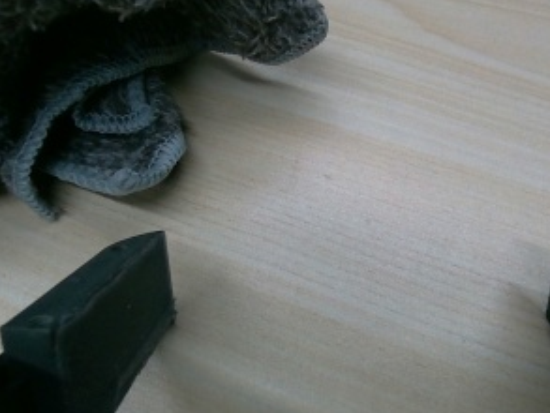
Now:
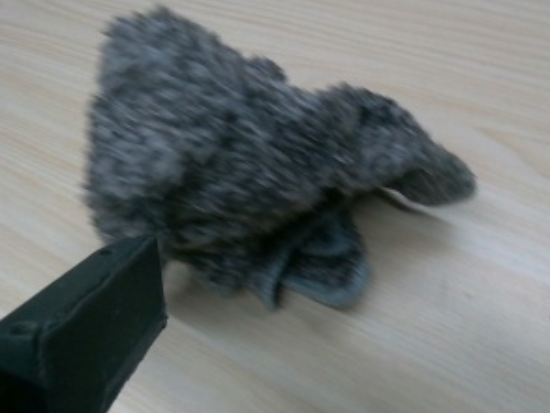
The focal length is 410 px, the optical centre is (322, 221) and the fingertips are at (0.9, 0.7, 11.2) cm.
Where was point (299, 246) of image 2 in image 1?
[70, 117]
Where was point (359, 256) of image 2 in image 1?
[169, 130]
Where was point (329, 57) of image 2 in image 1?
out of view
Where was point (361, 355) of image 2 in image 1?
[174, 265]
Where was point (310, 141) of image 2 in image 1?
out of view
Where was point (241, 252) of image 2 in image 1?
out of view
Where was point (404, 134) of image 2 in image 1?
out of view
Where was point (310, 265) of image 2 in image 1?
[98, 148]
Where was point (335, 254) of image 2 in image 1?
[132, 129]
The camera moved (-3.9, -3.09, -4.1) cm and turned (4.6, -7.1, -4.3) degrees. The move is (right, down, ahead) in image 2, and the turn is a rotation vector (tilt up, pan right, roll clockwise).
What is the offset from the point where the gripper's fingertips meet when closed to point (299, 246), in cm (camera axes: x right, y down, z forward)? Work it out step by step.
Same point in image 1: (70, 117)
Lens distortion: small
Corrected for the turn = (70, 117) rotated by (-4.6, 7.1, 4.3) degrees = (145, 142)
Shift in x = 145 − 299 = -154 px
Pixels from centre = 145 − 322 = -177 px
Depth = (focal length × move right − pixels from centre × move ahead) / shift = (410 × (-3.9) − (-177) × (-4.1)) / (-154) = (-1599 − 725.7) / (-154) = -2324.7 / (-154) = 15.1 cm
Right of the camera = (x − centre x) × depth / focal length = (299 − 322) × 15.1 / 410 = -0.8 cm
Down from the camera = (y − centre y) × depth / focal length = (246 − 221) × 15.1 / 410 = 0.9 cm
From the fingertips = (right, down, depth) − fingertips = (-0.8, 0.9, 15.1) − (0.9, 0.7, 11.2) = (-1.7, 0.2, 3.9) cm
Between the fingers? no
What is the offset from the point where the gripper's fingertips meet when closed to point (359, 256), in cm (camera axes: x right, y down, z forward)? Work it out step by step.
Same point in image 1: (169, 130)
Lens distortion: small
Corrected for the turn = (169, 130) rotated by (-4.6, 7.1, 4.3) degrees = (232, 158)
Shift in x = 232 − 359 = -127 px
Pixels from centre = 232 − 322 = -90 px
Depth = (focal length × move right − pixels from centre × move ahead) / shift = (410 × (-3.9) − (-90) × (-4.1)) / (-127) = (-1599 − 369) / (-127) = -1968 / (-127) = 15.5 cm
Right of the camera = (x − centre x) × depth / focal length = (359 − 322) × 15.5 / 410 = 1.4 cm
Down from the camera = (y − centre y) × depth / focal length = (256 − 221) × 15.5 / 410 = 1.3 cm
From the fingertips = (right, down, depth) − fingertips = (1.4, 1.3, 15.5) − (0.9, 0.7, 11.2) = (0.5, 0.6, 4.3) cm
Between the fingers? no
